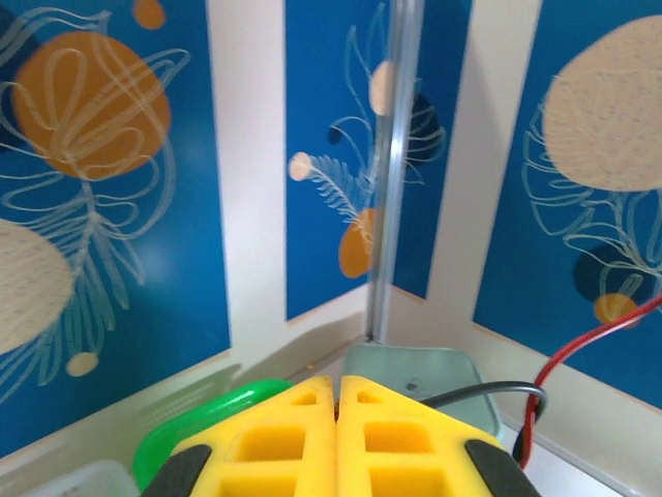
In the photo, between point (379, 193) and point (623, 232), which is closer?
point (623, 232)

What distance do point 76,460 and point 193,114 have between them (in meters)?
0.521

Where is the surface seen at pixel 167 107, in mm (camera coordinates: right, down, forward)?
(-212, -181, 520)

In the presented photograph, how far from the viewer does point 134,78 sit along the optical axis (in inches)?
19.05

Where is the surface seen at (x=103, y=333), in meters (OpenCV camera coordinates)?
(-0.313, 0.118, 0.555)

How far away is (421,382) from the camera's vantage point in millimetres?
727

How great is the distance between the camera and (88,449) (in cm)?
59.2

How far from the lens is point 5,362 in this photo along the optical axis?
1.572 feet

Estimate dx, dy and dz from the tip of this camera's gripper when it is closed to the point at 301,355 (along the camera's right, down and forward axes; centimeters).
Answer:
(-6.7, 19.9, 79.0)

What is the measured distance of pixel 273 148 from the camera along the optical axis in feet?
2.163

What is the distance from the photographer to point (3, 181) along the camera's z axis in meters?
0.425

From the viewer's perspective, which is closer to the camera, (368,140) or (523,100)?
(523,100)

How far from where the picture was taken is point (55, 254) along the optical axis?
0.481 m

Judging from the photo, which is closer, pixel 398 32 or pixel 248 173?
pixel 248 173

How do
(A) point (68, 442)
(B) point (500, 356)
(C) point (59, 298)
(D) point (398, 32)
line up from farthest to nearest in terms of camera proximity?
(B) point (500, 356), (D) point (398, 32), (A) point (68, 442), (C) point (59, 298)

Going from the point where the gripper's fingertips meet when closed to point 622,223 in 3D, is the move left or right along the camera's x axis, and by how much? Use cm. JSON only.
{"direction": "right", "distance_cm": 44.2}

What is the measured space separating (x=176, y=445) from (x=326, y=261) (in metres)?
0.422

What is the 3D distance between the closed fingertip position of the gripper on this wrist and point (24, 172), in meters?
0.492

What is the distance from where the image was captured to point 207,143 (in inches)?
22.63

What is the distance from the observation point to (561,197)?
2.184ft

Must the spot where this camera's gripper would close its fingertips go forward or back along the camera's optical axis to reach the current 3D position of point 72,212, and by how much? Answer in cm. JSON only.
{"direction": "forward", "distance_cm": 38.7}

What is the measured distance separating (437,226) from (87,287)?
24.90 inches

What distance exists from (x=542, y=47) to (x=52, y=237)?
0.740 meters

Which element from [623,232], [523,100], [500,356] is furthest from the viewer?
[500,356]

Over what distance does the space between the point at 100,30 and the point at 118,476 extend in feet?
1.774

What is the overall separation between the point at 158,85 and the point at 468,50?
0.521 meters

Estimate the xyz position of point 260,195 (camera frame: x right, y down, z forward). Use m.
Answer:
(-0.118, -0.087, 0.670)
